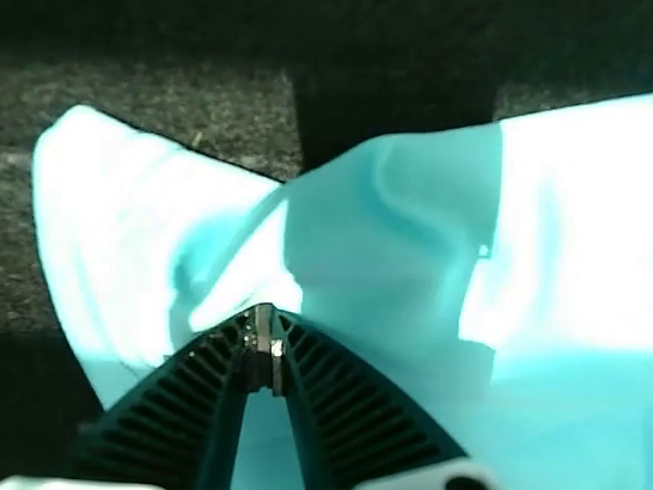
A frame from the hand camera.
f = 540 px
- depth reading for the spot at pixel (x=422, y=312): 5.1 inches
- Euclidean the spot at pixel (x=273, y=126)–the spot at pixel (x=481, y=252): 2.2 inches
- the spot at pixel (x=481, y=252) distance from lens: 5.0 inches
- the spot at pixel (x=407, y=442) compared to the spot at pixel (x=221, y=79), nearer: the spot at pixel (x=407, y=442)
